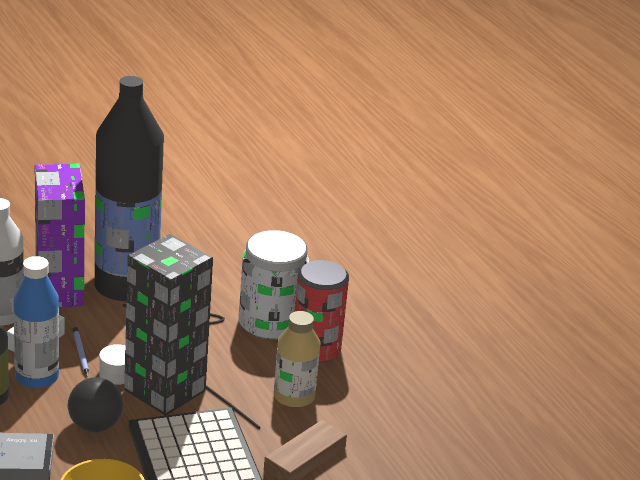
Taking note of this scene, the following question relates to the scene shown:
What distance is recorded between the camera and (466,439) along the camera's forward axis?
6.769 ft

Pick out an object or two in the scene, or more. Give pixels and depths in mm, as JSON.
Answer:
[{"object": "can", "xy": [324, 303], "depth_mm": 2119}, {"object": "bottle", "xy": [297, 362], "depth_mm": 2053}]

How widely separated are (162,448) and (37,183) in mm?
416

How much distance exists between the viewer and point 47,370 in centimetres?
207.2

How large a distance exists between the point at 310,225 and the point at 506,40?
786 millimetres

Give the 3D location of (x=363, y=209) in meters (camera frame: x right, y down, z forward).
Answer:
(0.066, -0.046, 2.513)

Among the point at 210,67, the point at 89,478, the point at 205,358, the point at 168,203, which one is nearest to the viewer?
the point at 89,478

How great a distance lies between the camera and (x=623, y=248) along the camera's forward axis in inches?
97.60

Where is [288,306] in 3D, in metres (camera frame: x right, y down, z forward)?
(-0.041, 0.087, 2.180)

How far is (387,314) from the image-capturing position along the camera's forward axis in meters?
2.281

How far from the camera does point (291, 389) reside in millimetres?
2076

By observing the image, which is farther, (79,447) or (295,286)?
(295,286)

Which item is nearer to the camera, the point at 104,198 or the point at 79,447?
the point at 79,447

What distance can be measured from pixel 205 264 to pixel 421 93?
965mm

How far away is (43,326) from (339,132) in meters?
0.824

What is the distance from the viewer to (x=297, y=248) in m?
2.174

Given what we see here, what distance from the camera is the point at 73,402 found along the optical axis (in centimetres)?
198.4

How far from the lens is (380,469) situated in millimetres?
2001
